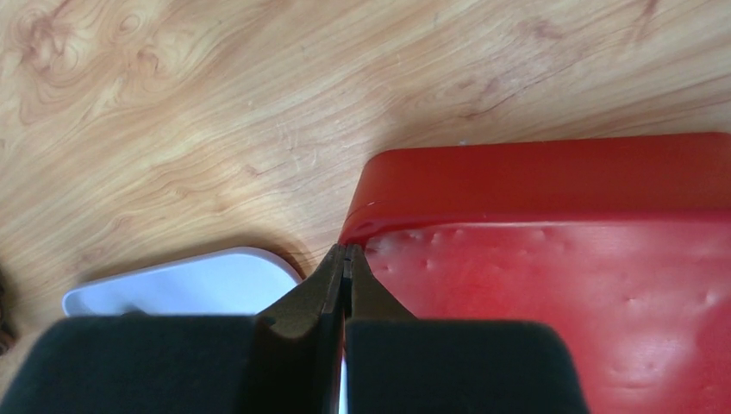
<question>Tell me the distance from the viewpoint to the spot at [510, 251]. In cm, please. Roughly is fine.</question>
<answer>Close to 14 centimeters.</answer>
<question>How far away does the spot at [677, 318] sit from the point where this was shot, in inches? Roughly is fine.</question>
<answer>5 inches.</answer>
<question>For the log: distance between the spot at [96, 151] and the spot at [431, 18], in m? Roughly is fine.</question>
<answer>Approximately 0.21 meters.</answer>
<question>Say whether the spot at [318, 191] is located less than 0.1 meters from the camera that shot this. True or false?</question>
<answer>False.</answer>
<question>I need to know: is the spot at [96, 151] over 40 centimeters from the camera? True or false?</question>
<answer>False.</answer>
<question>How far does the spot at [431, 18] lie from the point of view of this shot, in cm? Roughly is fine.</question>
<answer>Looks like 16 centimeters.</answer>
